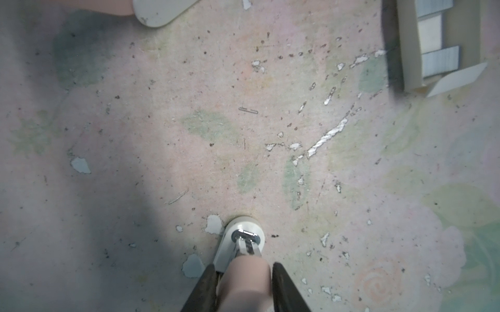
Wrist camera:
<question>If the hand sits mid-frame, which side of it, left or right, has more room to spare because of the staples at (439, 60)?</question>
<answer>Left</answer>
<question>If the photo were cut vertically halfway between the staples at (439, 60) and the small shut pink stapler at (245, 234), would the staples at (439, 60) be on the right or left piece?</question>
<answer>Right</answer>
<question>If the photo is cropped starting at the lower edge, would the small shut pink stapler at (245, 234) be removed before the staples at (439, 60)?</question>
<answer>Yes</answer>
